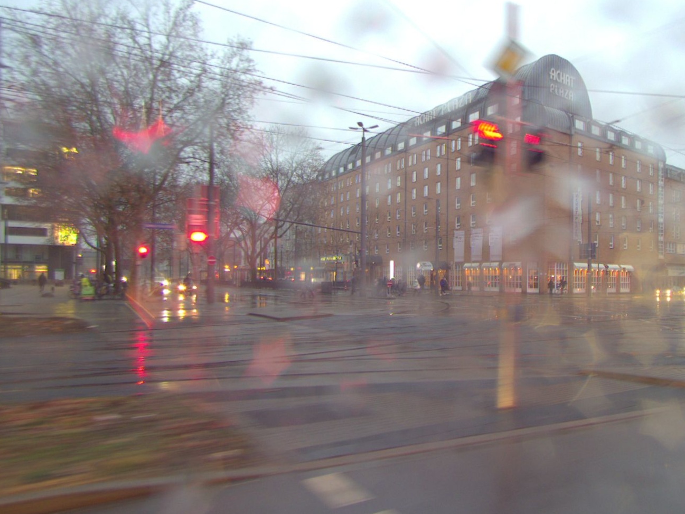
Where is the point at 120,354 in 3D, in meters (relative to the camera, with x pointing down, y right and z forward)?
(1.82, -4.28, 10.51)

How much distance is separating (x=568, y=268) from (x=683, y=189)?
4141 centimetres

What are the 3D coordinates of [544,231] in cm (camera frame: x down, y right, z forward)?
(-301, 2417, 6032)

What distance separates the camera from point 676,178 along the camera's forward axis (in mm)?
23526

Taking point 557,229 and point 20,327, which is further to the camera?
point 557,229

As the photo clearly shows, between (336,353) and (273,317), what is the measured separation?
8.83 metres

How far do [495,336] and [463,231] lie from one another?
6895 centimetres

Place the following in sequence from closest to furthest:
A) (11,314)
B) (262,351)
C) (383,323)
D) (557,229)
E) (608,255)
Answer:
(262,351) < (11,314) < (383,323) < (557,229) < (608,255)

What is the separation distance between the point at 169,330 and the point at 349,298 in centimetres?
2374

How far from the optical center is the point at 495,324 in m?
5.88

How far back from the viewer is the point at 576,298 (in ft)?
193

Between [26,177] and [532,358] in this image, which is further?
[26,177]

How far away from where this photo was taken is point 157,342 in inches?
487

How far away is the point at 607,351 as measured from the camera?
428 inches

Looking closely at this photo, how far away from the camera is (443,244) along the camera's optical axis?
253ft

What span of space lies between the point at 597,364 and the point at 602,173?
224ft

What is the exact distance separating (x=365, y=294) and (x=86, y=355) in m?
31.3

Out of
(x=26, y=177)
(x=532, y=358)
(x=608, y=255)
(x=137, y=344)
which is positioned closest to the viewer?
(x=532, y=358)

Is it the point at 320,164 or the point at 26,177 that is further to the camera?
the point at 320,164

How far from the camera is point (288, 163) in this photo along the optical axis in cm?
5949

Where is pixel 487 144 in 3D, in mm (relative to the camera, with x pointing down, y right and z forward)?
(-1307, 1748, 6155)

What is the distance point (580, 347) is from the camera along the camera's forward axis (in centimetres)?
1138

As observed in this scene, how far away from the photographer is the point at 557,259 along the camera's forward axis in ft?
204
